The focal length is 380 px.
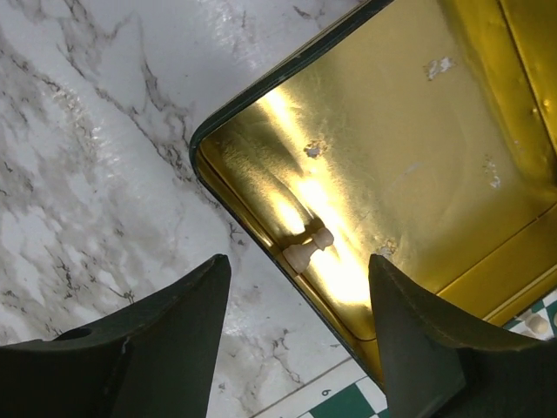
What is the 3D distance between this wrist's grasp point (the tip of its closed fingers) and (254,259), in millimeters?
69

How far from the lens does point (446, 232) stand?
0.223 metres

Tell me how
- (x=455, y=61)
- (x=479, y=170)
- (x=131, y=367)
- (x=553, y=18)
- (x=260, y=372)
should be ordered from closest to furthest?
1. (x=131, y=367)
2. (x=553, y=18)
3. (x=455, y=61)
4. (x=479, y=170)
5. (x=260, y=372)

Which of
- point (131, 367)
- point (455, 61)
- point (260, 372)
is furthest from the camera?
point (260, 372)

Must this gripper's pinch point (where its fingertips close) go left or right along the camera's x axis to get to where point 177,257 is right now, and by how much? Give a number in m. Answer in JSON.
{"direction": "left", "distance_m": 0.061}

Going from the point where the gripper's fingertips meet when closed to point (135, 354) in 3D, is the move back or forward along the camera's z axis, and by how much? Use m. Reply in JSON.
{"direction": "back", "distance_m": 0.078}

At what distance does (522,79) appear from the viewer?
0.197 metres

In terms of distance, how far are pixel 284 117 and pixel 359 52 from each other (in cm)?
4.9

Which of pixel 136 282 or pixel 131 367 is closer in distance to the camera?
pixel 131 367

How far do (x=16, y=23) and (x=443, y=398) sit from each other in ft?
0.666

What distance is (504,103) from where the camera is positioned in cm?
20.2

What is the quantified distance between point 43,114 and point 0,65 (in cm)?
2.3

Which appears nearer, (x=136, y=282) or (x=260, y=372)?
(x=136, y=282)

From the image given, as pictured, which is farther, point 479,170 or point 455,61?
point 479,170

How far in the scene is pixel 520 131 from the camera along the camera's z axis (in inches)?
8.20

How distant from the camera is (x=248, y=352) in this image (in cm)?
23.3

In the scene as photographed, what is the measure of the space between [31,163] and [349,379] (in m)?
0.221

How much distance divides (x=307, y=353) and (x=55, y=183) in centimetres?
17.0

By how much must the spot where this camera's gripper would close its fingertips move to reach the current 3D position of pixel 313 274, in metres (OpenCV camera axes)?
(0.013, 0.018, 0.069)

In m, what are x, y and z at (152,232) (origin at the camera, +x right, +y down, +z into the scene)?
(-0.064, 0.012, 0.201)

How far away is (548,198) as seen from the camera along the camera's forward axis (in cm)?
22.5

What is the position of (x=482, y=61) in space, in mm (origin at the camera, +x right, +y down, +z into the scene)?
(110, -80, 193)

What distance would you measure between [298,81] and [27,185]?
13.6cm

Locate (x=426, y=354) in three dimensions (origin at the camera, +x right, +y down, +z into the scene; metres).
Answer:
(0.028, 0.028, 0.070)

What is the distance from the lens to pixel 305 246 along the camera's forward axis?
0.208m

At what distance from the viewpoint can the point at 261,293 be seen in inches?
8.71

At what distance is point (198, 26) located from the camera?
0.175 meters
